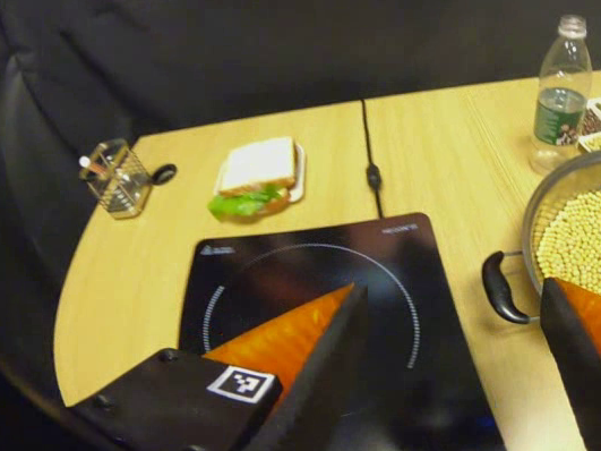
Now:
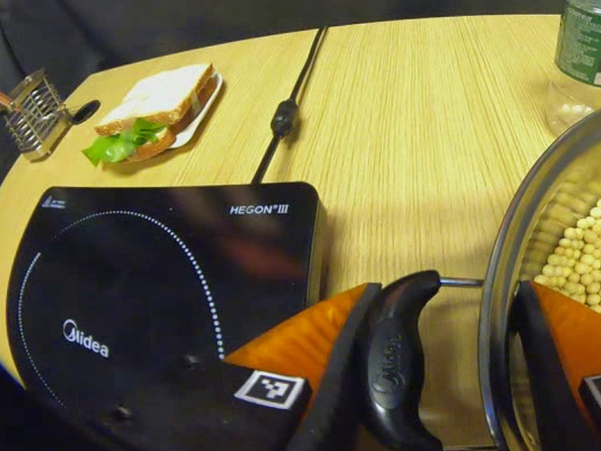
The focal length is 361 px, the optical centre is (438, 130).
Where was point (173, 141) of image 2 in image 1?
[289, 196]
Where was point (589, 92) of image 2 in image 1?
[553, 146]
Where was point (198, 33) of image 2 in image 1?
[243, 103]
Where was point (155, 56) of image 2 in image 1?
[209, 122]
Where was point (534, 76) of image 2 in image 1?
[518, 132]
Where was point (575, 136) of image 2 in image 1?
[548, 178]
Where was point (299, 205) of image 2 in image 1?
[417, 225]
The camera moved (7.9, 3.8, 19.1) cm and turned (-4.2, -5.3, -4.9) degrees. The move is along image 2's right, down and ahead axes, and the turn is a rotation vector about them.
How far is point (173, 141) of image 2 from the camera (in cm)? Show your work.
Match in image 1: (289, 196)
Lens distortion: too large to triangulate
Estimated depth: about 27.2 cm
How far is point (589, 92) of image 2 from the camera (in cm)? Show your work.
Match in image 1: (553, 146)
Lens distortion: too large to triangulate
Estimated depth: about 24.7 cm
